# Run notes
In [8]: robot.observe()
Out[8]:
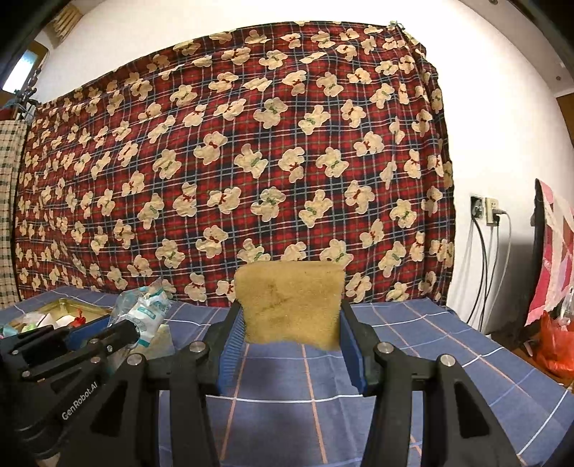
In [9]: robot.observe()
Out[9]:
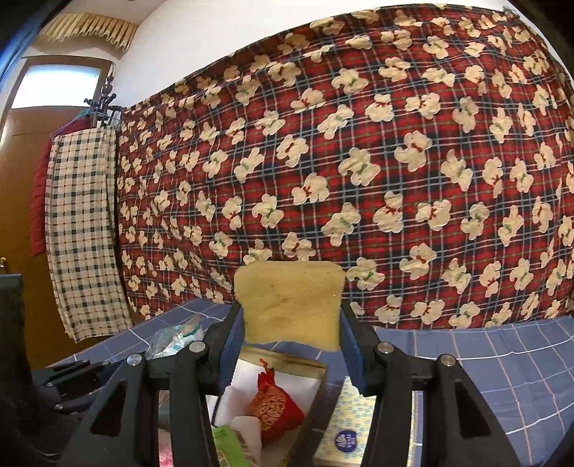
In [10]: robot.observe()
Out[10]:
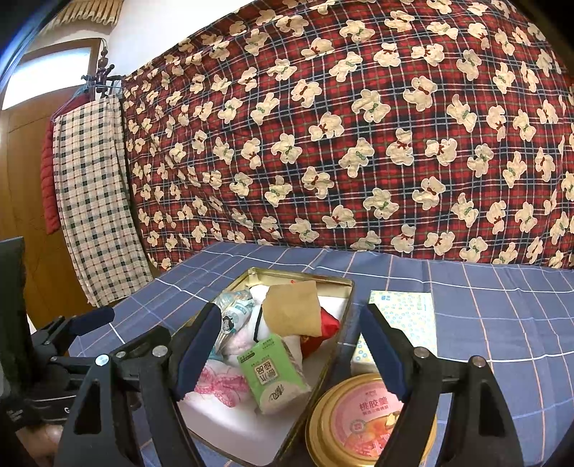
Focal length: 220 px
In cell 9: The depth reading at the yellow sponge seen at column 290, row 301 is 10.6 centimeters.
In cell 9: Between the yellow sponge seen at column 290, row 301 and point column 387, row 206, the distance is 33.4 centimeters.
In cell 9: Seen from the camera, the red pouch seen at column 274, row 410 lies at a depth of 19.2 centimeters.
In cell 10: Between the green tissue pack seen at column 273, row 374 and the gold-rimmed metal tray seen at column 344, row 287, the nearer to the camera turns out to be the green tissue pack.
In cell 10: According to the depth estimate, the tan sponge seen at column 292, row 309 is 23.3 centimeters from the camera.
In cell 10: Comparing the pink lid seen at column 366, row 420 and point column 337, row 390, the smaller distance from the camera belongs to the pink lid seen at column 366, row 420.
